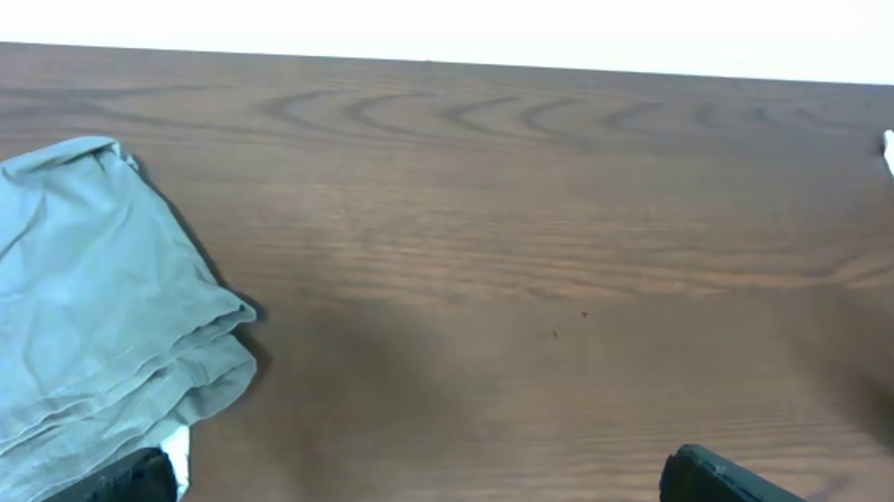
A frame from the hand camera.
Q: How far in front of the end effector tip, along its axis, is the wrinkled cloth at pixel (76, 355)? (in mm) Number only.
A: 203
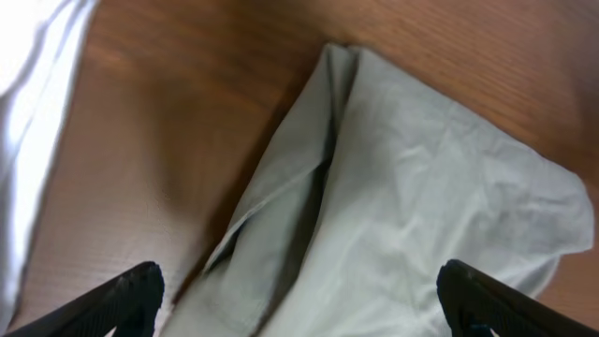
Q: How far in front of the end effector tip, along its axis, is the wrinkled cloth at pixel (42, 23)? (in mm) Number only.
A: 103
